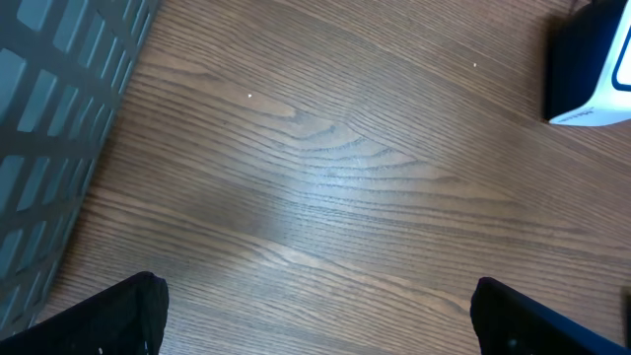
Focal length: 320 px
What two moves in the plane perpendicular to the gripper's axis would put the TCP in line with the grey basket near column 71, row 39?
The alignment correction needed for the grey basket near column 71, row 39 in the gripper frame is 10.4 centimetres to the left and 6.6 centimetres up.
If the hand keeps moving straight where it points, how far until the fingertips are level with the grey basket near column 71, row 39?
The along-axis distance from the fingertips to the grey basket near column 71, row 39 works out to 7.7 centimetres.
